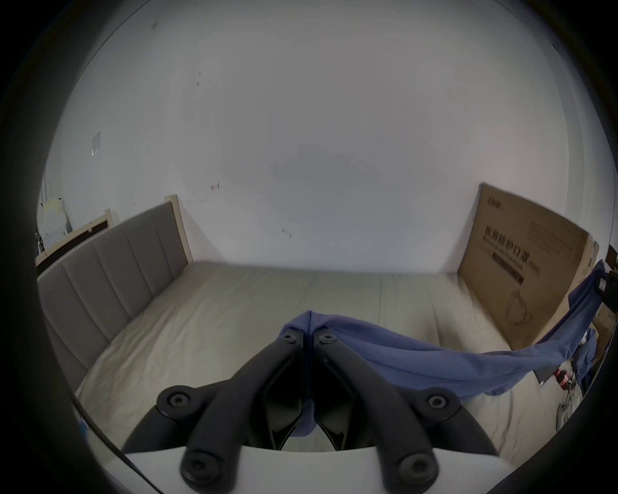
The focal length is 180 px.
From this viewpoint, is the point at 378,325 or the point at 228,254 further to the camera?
the point at 228,254

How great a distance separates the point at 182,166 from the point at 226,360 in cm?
87.6

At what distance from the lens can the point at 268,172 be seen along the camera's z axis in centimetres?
69.9

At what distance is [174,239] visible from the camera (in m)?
0.789

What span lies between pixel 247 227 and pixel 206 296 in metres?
0.361

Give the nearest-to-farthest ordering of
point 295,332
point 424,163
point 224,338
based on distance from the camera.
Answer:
point 295,332
point 224,338
point 424,163

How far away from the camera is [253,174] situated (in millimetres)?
709

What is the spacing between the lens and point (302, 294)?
0.687m

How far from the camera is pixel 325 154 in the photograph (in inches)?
25.34

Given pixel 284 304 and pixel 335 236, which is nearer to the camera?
pixel 284 304

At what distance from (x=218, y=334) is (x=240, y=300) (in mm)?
175

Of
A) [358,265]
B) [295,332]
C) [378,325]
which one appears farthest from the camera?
[358,265]

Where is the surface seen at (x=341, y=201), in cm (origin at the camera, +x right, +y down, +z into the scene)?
(13.1, -19.0, 72.0)

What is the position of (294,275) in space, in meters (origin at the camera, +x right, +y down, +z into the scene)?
(-0.067, 0.123, 0.808)

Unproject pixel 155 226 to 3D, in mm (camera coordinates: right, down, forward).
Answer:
(-719, -100, 650)

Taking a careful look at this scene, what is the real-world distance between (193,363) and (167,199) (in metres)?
0.818

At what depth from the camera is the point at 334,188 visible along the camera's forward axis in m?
0.700

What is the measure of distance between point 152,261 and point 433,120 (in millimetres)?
1356

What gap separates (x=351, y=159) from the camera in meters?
0.641

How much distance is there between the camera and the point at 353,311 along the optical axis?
0.597m

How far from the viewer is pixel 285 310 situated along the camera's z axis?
0.607 meters

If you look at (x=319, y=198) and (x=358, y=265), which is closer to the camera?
(x=319, y=198)

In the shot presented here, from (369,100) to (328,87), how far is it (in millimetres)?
163
